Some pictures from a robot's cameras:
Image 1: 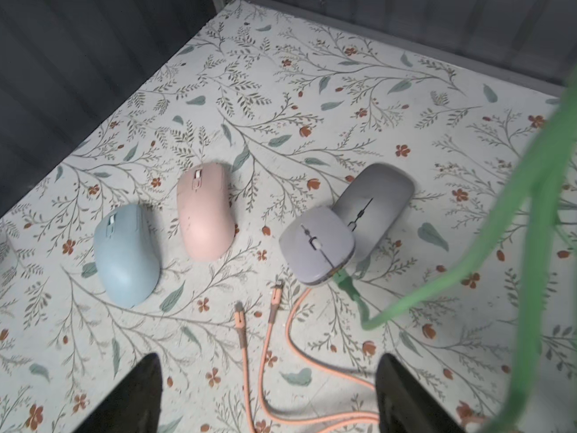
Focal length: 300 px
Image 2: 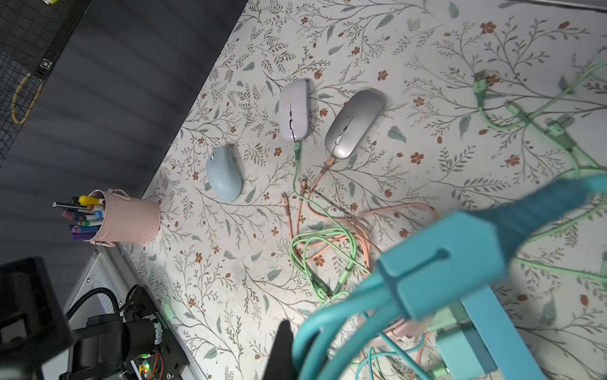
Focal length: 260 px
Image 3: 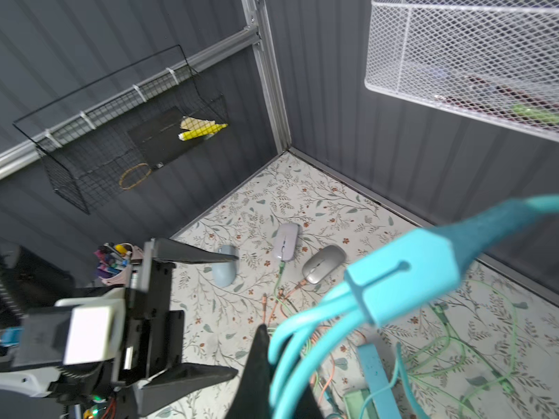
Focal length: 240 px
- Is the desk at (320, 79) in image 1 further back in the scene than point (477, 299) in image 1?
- Yes.
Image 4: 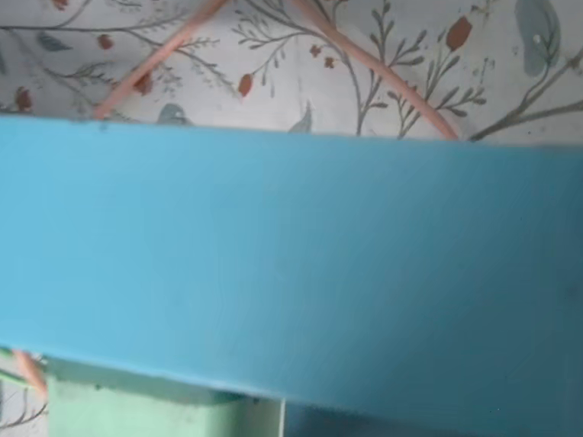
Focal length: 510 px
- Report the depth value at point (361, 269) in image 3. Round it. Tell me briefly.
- The depth is 7 cm.
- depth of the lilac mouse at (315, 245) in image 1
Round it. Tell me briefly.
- Roughly 27 cm.
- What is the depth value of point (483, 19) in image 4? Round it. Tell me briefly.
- The camera is 15 cm from point (483, 19) in image 4.
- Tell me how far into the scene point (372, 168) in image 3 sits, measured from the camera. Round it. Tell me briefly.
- The depth is 65 cm.
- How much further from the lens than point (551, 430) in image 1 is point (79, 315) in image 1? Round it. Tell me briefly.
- 8 cm farther.
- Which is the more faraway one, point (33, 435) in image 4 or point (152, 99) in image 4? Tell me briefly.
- Point (33, 435) in image 4 is farther.
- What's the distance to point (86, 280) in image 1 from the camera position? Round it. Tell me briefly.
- Looks like 33 cm.
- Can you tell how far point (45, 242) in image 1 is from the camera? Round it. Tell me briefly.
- The camera is 36 cm from point (45, 242) in image 1.
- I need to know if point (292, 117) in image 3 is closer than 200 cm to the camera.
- Yes.
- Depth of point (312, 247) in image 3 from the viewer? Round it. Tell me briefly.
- 63 cm.
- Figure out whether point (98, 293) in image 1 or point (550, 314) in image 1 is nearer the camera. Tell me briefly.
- That's point (550, 314) in image 1.
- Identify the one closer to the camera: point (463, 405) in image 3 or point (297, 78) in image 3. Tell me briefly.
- Point (463, 405) in image 3 is closest.
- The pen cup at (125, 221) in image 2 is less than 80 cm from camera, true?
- Yes.
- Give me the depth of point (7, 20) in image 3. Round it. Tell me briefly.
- 39 cm, roughly.
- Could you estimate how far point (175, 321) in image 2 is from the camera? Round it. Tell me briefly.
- Close to 51 cm.
